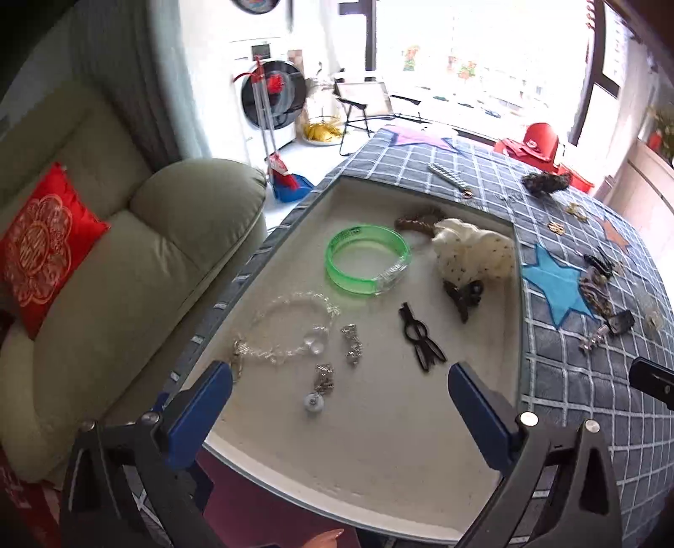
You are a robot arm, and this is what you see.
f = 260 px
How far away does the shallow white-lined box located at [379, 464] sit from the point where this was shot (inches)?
roughly 5.4 inches
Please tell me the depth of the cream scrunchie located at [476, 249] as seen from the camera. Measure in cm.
roughly 19.3 centimeters
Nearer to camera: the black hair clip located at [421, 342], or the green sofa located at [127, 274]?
the black hair clip
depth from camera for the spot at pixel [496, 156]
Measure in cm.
roughly 44.6 centimeters
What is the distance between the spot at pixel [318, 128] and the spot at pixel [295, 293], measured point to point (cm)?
roughly 200.6 centimeters
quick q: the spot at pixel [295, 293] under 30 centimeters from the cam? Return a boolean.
true
